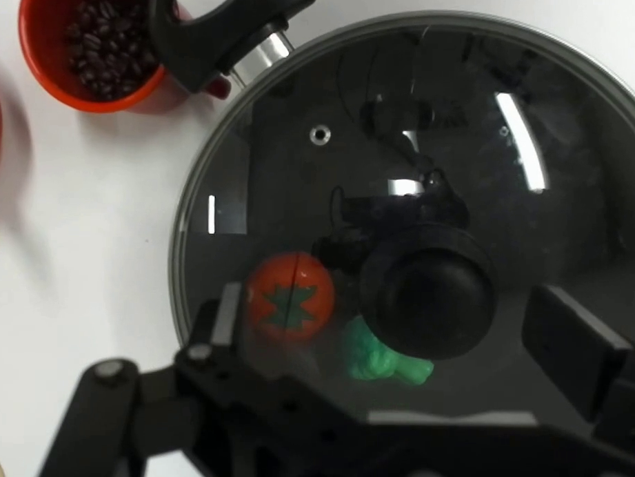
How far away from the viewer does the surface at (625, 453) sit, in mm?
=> Seen from the camera, the surface at (625, 453) lies at a depth of 83 millimetres.
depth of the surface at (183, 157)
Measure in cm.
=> From where the picture was taken, the surface at (183, 157) is about 35.6 centimetres away.
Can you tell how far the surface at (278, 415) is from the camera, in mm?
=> In camera coordinates, the surface at (278, 415) has a depth of 89 millimetres.
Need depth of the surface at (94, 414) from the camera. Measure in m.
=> The surface at (94, 414) appears at a camera distance of 0.092 metres.
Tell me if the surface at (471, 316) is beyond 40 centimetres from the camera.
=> no
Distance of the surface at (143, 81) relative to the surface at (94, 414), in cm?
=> The surface at (94, 414) and the surface at (143, 81) are 26.8 centimetres apart.
